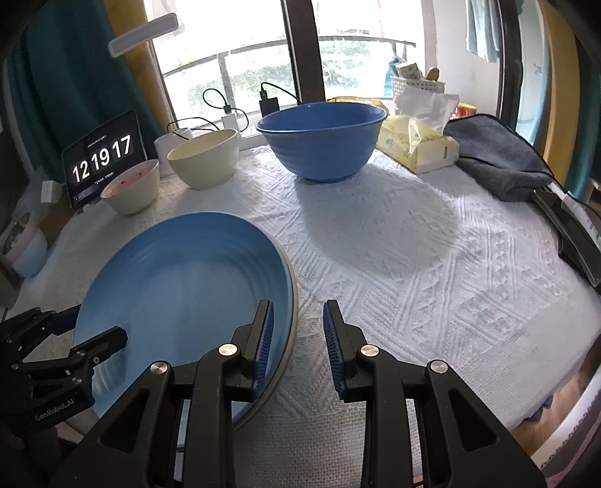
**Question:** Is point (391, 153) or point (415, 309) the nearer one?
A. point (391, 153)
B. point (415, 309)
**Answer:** B

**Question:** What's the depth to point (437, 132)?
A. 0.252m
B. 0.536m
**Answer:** A

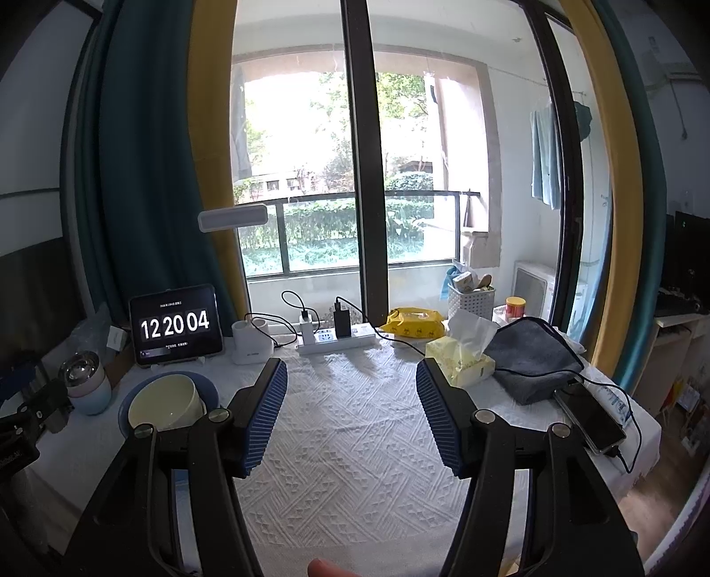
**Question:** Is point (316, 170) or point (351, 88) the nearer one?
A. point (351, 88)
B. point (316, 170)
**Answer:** A

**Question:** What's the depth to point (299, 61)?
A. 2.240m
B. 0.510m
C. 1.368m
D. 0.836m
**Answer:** C

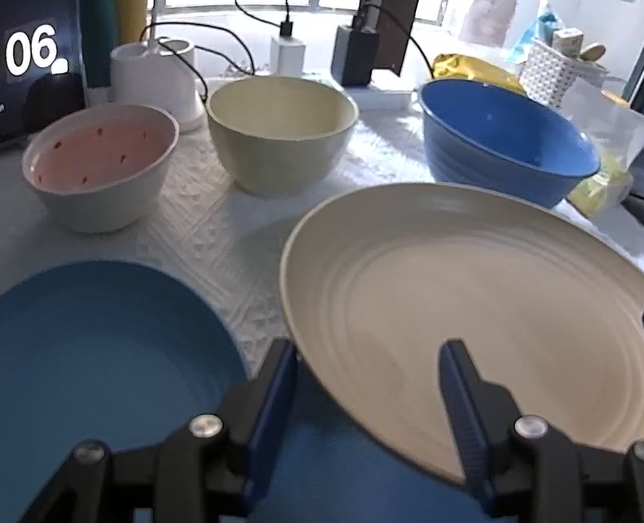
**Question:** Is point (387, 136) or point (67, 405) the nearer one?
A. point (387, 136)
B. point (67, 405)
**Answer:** B

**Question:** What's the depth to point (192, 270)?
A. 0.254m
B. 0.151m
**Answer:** A

